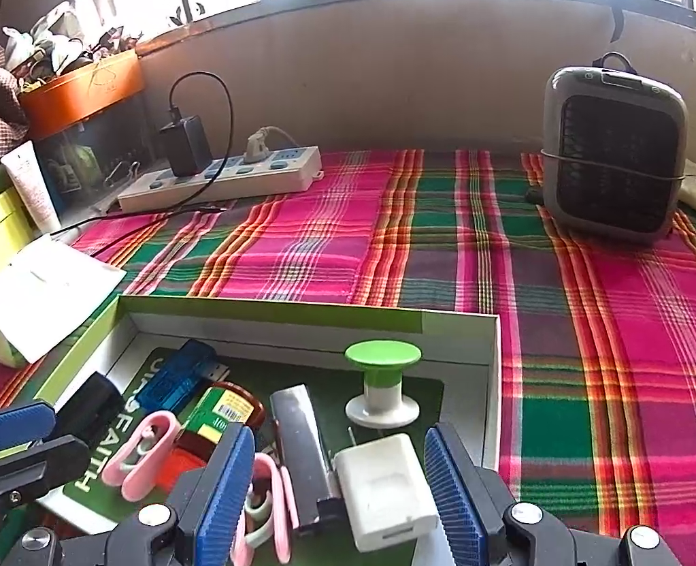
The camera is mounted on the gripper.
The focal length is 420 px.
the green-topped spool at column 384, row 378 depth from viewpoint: 7.0 in
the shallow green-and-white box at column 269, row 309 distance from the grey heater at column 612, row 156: 10.6 in
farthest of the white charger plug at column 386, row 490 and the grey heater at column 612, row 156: The grey heater
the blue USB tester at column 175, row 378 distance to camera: 8.5 in
